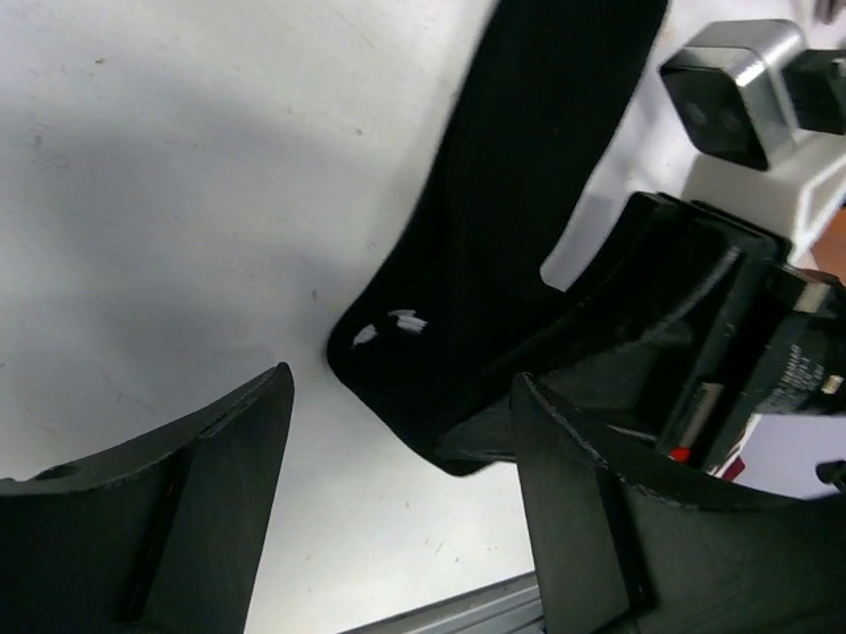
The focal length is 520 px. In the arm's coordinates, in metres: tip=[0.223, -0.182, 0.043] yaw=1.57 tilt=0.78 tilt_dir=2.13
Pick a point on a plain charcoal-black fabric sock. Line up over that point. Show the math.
Plain charcoal-black fabric sock: at (459, 293)
Going straight down, the gripper lands at: (333, 331)
Error right in the image ≈ 0.049 m
Error up in the image ≈ 0.003 m
Image right, in the arm's axes = (cos(yaw), sin(yaw)) = (cos(1.57), sin(1.57)) = (0.001, 1.000)
Image up, in the arm's axes = (-sin(yaw), cos(yaw)) = (-1.000, 0.001)
Move = error right × image right + error up × image up = 0.049 × (0.001, 1.000) + 0.003 × (-1.000, 0.001) = (-0.003, 0.049) m
New position = tip + move = (0.223, -0.182) + (-0.003, 0.049) = (0.220, -0.133) m
Length of the move = √((-0.003)² + 0.049²) = 0.049 m
Lined up already (within 0.02 m)? 0.049 ≥ 0.02, so no
